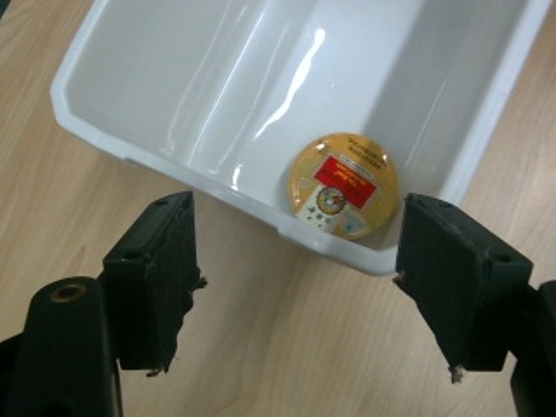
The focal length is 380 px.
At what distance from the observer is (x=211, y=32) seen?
27.4 cm

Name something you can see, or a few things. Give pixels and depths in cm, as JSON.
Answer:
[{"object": "red label", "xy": [343, 185], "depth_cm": 24.2}, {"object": "bin", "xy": [158, 131], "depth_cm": 26.0}]

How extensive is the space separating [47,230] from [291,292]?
204 mm

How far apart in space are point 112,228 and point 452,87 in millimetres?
271

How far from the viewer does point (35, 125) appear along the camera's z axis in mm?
318

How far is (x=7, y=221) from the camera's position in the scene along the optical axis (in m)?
0.31

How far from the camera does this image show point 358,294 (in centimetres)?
25.4

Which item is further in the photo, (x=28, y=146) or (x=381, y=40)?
(x=28, y=146)

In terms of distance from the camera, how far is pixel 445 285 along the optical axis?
0.09 meters

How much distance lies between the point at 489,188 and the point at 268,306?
168 mm

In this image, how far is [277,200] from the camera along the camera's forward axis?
271 mm

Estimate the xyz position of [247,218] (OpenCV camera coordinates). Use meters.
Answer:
(-0.023, 0.007, 0.275)

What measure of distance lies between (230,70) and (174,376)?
9.11 inches

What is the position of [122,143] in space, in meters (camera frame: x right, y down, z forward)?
(-0.066, -0.028, 0.157)

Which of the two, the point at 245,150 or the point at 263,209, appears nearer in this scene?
the point at 263,209

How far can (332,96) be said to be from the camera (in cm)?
27.9

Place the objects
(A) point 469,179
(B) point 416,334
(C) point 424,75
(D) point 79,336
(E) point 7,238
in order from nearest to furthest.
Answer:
(D) point 79,336
(A) point 469,179
(B) point 416,334
(C) point 424,75
(E) point 7,238

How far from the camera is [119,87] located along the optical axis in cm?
20.2
